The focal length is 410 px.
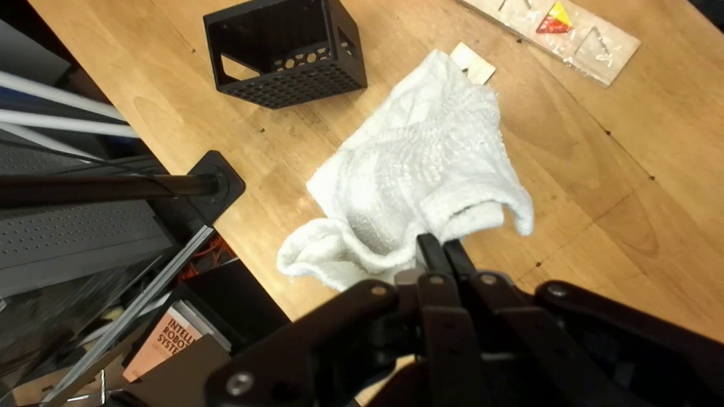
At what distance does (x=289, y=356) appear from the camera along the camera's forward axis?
0.304ft

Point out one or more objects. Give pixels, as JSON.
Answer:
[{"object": "cloth", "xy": [413, 147]}]

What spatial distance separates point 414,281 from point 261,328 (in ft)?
3.505

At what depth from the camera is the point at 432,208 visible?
0.164m

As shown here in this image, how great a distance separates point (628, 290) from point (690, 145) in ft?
0.567

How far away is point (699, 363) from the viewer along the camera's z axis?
92 millimetres

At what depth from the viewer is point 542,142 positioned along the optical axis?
1.590 ft

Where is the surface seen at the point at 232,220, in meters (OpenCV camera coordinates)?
(-0.186, 0.020, 0.589)

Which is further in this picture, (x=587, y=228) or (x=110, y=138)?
(x=110, y=138)

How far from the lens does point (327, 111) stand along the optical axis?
54.3cm

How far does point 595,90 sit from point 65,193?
541 mm

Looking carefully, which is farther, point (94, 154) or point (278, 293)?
point (94, 154)

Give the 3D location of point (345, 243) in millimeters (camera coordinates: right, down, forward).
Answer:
(-8, 17, 184)

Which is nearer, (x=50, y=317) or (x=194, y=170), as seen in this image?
(x=194, y=170)

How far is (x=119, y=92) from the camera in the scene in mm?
618

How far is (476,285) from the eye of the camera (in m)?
0.125

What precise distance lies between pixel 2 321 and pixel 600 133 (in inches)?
51.89

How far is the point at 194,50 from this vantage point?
1.908ft
